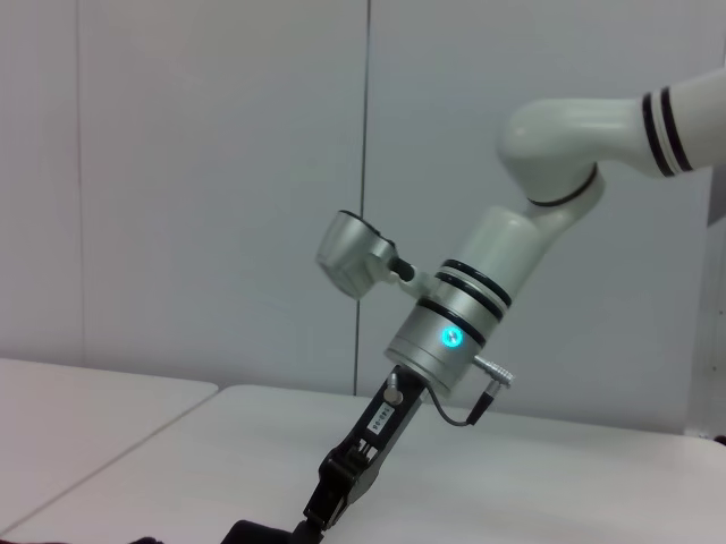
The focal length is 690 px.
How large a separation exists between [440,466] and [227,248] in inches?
15.88

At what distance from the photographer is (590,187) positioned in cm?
52.7

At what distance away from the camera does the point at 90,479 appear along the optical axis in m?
0.60

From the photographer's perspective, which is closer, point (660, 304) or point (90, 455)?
point (90, 455)

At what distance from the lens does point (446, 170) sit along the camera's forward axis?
816 millimetres

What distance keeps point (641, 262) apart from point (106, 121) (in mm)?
679

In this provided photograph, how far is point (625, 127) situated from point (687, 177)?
0.34 metres

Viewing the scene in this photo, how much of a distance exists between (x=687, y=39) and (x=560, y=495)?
0.50m

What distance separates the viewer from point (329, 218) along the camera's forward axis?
0.86 m

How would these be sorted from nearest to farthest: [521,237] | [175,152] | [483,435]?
[521,237] < [483,435] < [175,152]

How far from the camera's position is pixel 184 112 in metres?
0.88

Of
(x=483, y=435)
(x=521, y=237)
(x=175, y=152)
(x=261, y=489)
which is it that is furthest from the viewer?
(x=175, y=152)

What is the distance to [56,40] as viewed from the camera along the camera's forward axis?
0.90m

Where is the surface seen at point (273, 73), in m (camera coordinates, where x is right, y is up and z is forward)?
(-0.099, 0.248, 0.845)

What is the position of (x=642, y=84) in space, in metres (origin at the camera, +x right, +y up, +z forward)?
(0.311, 0.209, 0.757)

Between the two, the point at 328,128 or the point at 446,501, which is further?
the point at 328,128

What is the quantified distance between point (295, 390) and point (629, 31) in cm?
56.8

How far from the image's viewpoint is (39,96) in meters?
0.91

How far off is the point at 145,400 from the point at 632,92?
65.1 cm

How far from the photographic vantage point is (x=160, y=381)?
2.916 ft

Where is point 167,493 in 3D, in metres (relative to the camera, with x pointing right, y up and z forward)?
(-0.157, -0.182, 0.581)

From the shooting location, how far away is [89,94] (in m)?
0.90

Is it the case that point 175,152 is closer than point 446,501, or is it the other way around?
point 446,501
